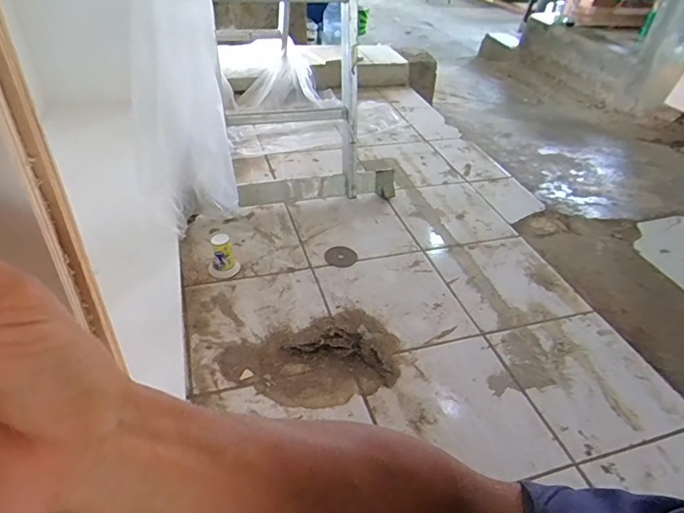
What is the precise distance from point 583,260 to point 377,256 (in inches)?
20.23

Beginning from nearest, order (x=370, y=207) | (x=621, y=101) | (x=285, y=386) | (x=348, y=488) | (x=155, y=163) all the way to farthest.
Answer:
(x=348, y=488)
(x=285, y=386)
(x=155, y=163)
(x=370, y=207)
(x=621, y=101)

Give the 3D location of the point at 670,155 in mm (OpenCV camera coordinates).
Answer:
(1230, -377, 1792)

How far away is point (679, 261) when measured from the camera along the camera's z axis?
1218 millimetres

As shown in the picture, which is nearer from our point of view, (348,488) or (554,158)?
(348,488)

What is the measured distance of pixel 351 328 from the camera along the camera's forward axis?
0.99 meters

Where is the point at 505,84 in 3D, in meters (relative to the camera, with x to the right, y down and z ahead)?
(0.897, -0.944, 2.633)

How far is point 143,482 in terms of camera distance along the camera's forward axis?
201mm

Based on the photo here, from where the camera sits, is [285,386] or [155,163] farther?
[155,163]

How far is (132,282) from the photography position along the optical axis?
96.3 centimetres

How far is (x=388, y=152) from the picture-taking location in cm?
159.1

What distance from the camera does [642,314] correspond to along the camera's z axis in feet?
3.55

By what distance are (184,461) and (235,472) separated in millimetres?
27

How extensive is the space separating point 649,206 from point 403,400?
1.05 meters

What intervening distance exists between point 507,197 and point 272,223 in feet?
2.25

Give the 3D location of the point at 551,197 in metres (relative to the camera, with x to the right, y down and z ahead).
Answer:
(0.652, -0.183, 1.496)

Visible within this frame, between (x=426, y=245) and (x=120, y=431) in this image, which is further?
(x=426, y=245)

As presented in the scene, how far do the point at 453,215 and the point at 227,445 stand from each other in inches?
46.70

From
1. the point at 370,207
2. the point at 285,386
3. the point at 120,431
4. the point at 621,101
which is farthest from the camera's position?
the point at 621,101

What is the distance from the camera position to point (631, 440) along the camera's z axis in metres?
0.83

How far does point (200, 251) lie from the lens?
3.748 ft

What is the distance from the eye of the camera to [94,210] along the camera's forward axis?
936 millimetres

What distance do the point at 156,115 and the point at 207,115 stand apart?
0.10m
